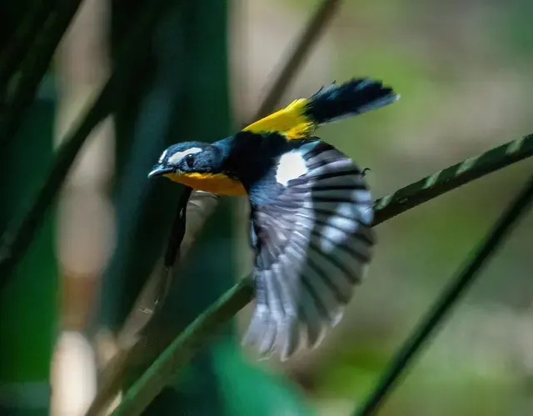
What gripper opening do I need for the bird at (293, 212) (centimetres)?

10.5 cm.

